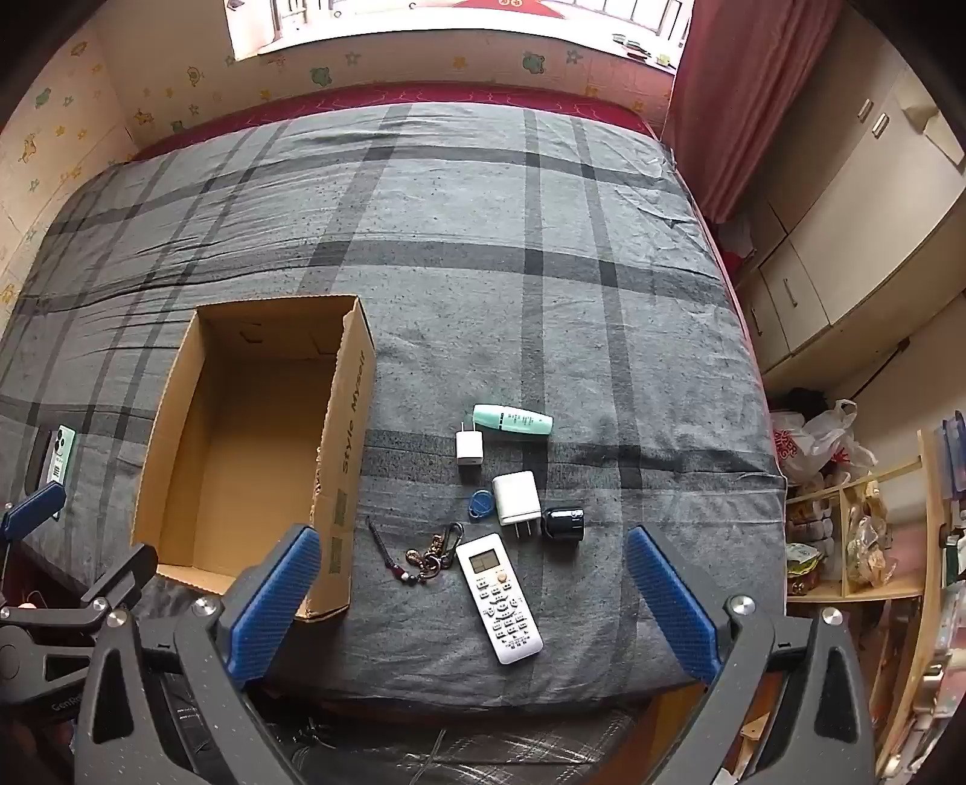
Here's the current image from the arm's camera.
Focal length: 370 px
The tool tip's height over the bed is 26.1 centimeters.
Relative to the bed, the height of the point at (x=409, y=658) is 0.0 centimeters.
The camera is 39.5 centimeters above the bed.
